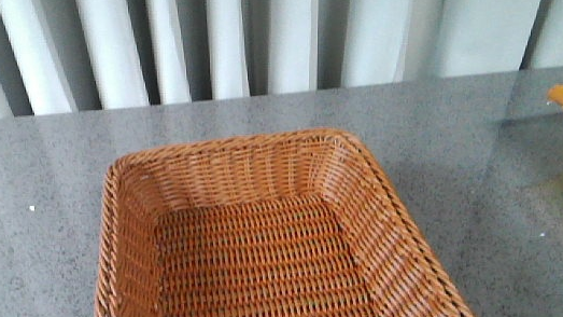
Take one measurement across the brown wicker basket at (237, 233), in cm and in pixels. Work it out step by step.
True size ≈ 24.6 cm
Opposite edges: (96, 308), (464, 303)
Size in pixels = √((464 − 96)² + (308 − 303)²) = 368 px
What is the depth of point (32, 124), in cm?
67.2
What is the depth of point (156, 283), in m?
0.44
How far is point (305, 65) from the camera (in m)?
0.70
